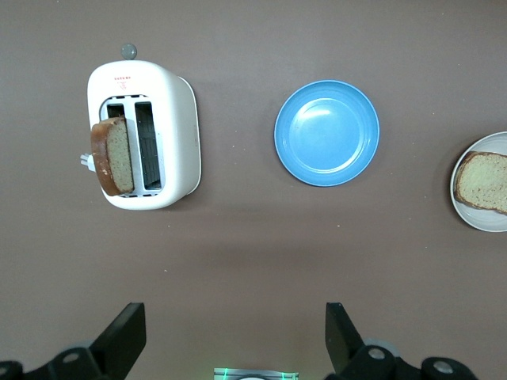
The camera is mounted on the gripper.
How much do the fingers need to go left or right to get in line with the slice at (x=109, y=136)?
left: 18.0 cm

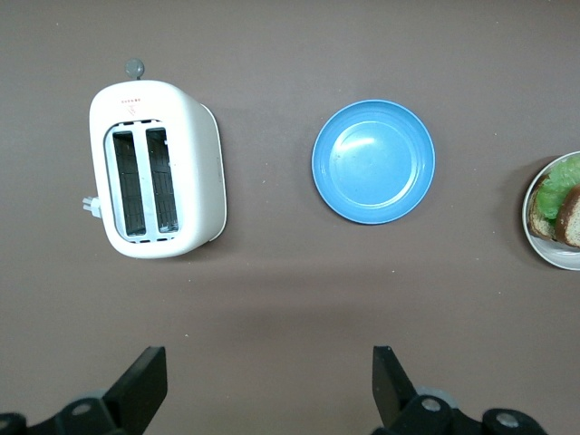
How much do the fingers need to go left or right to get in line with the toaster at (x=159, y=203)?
left: 15.9 cm

